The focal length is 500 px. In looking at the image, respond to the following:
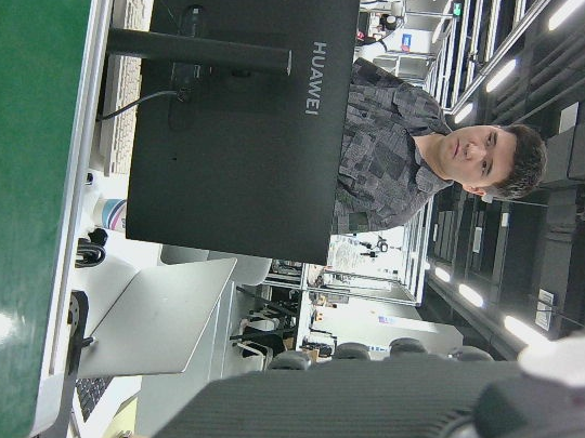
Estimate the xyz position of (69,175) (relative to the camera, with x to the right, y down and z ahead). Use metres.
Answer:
(-0.137, -0.027, 0.315)

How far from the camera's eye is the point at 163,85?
79.7cm

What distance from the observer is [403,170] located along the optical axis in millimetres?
1204

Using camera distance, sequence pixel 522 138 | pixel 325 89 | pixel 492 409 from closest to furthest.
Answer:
pixel 492 409 < pixel 325 89 < pixel 522 138

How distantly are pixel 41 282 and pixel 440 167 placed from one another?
1010mm

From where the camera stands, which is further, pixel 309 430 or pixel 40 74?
pixel 40 74

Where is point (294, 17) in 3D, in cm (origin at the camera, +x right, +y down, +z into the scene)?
(0.3, -30.7, 77.1)

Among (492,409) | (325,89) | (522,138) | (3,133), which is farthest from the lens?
(522,138)

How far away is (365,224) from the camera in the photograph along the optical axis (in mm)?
1264

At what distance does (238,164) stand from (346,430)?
716 mm

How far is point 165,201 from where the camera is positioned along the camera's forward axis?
2.659ft

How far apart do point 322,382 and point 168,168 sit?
2.411ft

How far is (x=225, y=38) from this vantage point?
786mm

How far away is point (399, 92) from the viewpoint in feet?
3.976

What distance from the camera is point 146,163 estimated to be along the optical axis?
81.1cm

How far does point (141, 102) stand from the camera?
80.0 cm

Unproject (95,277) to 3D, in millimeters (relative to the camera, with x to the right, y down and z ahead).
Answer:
(-329, 98, 850)

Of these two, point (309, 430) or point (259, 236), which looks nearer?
point (309, 430)

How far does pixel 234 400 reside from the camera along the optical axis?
0.338 ft

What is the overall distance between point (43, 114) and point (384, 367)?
0.245m

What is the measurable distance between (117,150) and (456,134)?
0.720 m

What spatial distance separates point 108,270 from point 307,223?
367 millimetres
